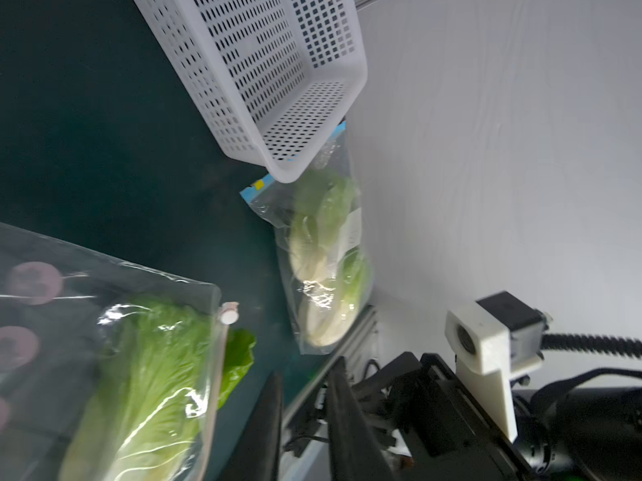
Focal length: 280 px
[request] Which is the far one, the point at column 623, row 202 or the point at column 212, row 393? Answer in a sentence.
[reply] Comparing the point at column 212, row 393 and the point at column 623, row 202, the more distant object is the point at column 623, row 202.
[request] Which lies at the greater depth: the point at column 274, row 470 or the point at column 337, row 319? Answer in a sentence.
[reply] Comparing the point at column 337, row 319 and the point at column 274, row 470, the more distant object is the point at column 337, row 319.
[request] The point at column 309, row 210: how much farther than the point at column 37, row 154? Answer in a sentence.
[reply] The extra depth of the point at column 309, row 210 over the point at column 37, row 154 is 8.1 inches.
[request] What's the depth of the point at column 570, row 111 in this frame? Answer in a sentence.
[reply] The distance between the lens and the point at column 570, row 111 is 20.3 inches.
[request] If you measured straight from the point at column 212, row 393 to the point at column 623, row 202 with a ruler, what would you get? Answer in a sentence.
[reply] The point at column 212, row 393 and the point at column 623, row 202 sit about 27.3 inches from each other.
